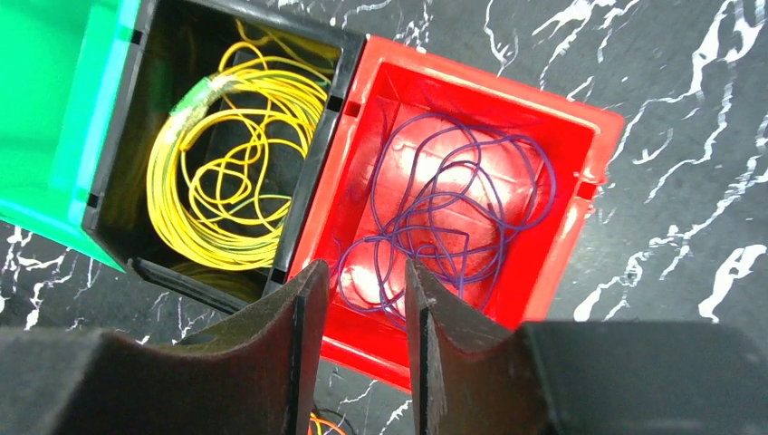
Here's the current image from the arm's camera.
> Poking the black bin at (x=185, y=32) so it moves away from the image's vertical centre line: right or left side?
right
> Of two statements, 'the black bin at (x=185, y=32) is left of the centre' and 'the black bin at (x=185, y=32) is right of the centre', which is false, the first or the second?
the second
